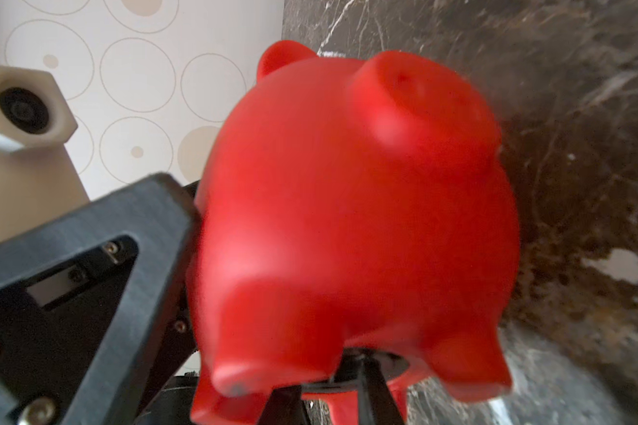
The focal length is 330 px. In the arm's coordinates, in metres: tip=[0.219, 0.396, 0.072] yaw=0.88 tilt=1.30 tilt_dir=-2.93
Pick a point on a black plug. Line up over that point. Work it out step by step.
Black plug: at (392, 365)
Going straight down, the gripper lands at: (331, 379)
Error right in the image ≈ 0.010 m
Error up in the image ≈ 0.005 m
Image right, in the arm's axes = (cos(yaw), sin(yaw)) = (cos(0.88), sin(0.88)) = (0.637, 0.771)
Image up, in the arm's axes = (-sin(yaw), cos(yaw)) = (-0.771, 0.637)
Move = error right × image right + error up × image up = 0.010 × (0.637, 0.771) + 0.005 × (-0.771, 0.637) = (0.003, 0.011) m
Goal = tip + move = (0.219, 0.396) + (0.003, 0.011) = (0.222, 0.407) m
Length of the move = √(0.003² + 0.011²) = 0.011 m
Lined up before moving (within 0.02 m)? 0.011 < 0.02, so yes
